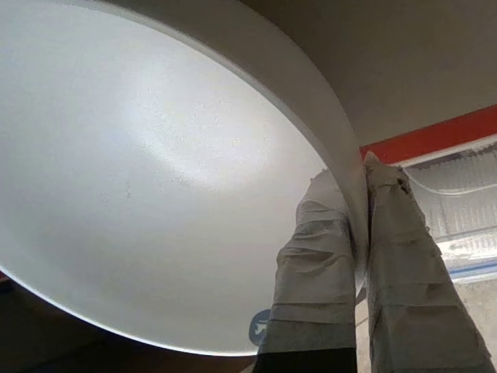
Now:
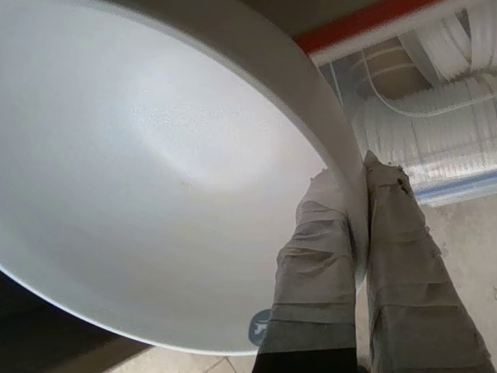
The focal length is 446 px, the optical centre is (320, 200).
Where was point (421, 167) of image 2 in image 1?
[448, 244]
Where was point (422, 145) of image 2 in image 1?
[450, 222]
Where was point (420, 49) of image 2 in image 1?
hidden
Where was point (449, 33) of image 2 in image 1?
hidden
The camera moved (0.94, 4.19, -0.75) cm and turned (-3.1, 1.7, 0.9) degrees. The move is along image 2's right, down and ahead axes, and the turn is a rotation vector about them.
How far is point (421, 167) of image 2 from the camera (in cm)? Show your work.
Same point in image 1: (448, 244)
Lens distortion: small
With the camera's turn undone = (448, 244) rotated by (3.1, -1.7, -0.9) degrees = (434, 218)
Disparity in y = 218 - 167 = 51 px
Pixels from centre = 218 - 200 = 18 px
Depth = (focal length * move down - pixels from centre * move ahead) / disparity = (446 * 4.19 - 18 * (-0.75)) / 51 = (1868.74 - (-13.5)) / 51 = 1882.24 / 51 = 36.9 cm
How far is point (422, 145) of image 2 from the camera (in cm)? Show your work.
Same point in image 1: (450, 222)
Lens distortion: small
With the camera's turn undone = (450, 222) rotated by (3.1, -1.7, -0.9) degrees = (436, 196)
Disparity in y = 196 - 145 = 51 px
Pixels from centre = 196 - 200 = -4 px
Depth = (focal length * move down - pixels from centre * move ahead) / disparity = (446 * 4.19 - (-4) * (-0.75)) / 51 = (1868.74 - 3) / 51 = 1865.74 / 51 = 36.6 cm
